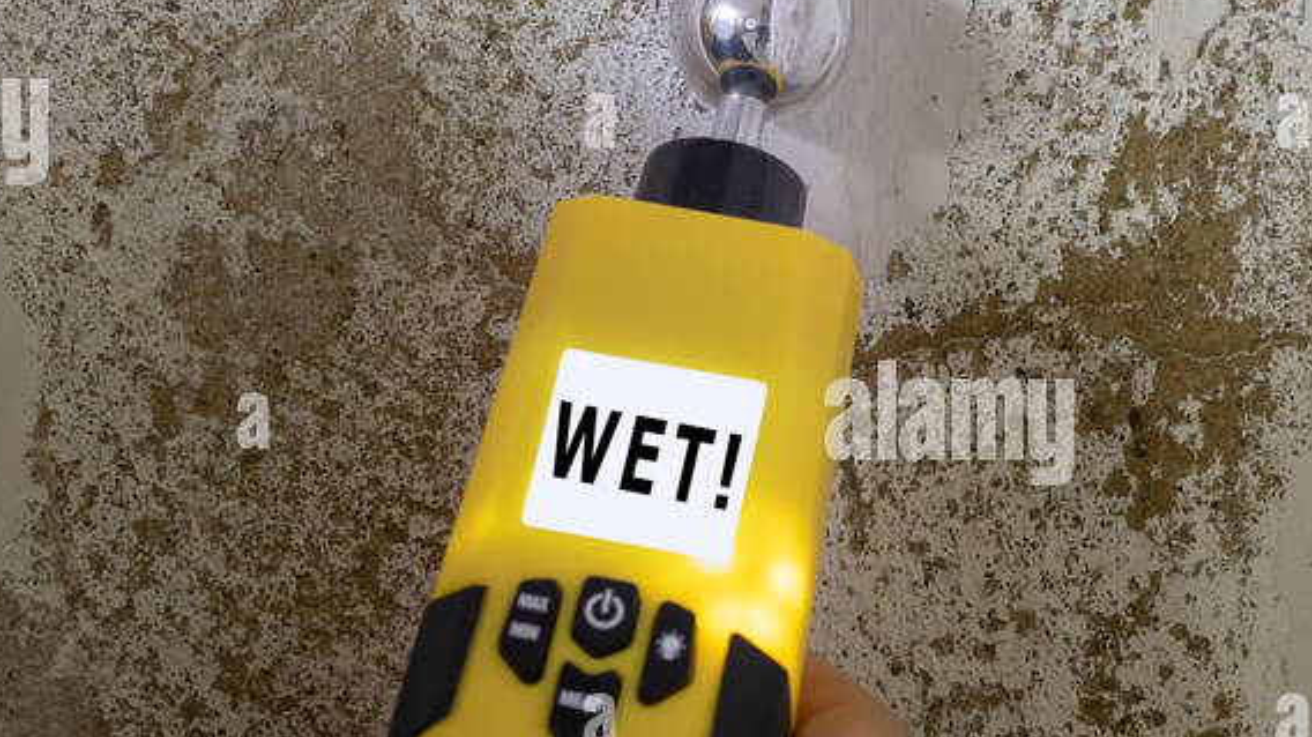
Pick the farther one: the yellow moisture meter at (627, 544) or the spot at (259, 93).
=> The spot at (259, 93)
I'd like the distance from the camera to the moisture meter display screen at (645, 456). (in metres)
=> 0.32 metres
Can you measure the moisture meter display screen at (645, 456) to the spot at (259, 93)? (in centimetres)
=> 11 centimetres
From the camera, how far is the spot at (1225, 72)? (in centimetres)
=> 38 centimetres
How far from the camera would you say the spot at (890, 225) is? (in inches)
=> 15 inches
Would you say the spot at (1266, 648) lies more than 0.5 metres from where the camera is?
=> Nope
